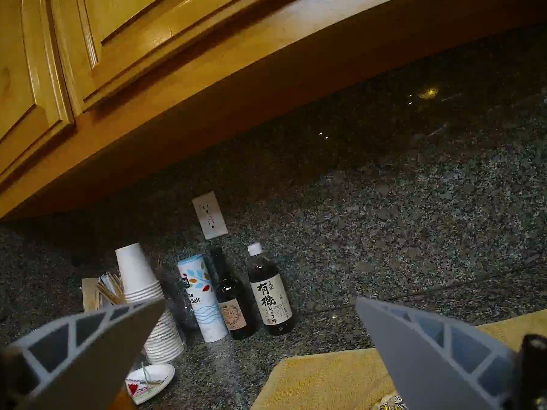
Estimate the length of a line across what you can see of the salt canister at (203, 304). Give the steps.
Real size ≈ 21.1 cm
Opposite edges: (188, 258), (216, 340)
Apparent size = √((216 - 188)² + (340 - 258)²) = 87 px
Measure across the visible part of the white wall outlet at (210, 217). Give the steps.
Real size ≈ 11.1 cm
Opposite edges: (202, 194), (217, 236)
Apparent size = √((217 - 202)² + (236 - 194)²) = 45 px
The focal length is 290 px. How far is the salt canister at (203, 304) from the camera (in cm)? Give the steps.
Distance = focal length · real size / apparent size = 290 · 21.1 / 87 = 70.3 cm
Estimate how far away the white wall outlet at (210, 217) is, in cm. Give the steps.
Distance = focal length · real size / apparent size = 290 · 11.1 / 45 = 71.5 cm
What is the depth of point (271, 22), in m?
0.341
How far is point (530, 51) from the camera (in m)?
0.437
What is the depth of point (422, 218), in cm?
57.2
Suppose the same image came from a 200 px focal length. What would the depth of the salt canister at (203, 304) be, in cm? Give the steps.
Distance = focal length · real size / apparent size = 200 · 21.1 / 87 = 48.5 cm
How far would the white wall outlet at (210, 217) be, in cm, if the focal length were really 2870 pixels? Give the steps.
Distance = focal length · real size / apparent size = 2870 · 11.1 / 45 = 707.9 cm
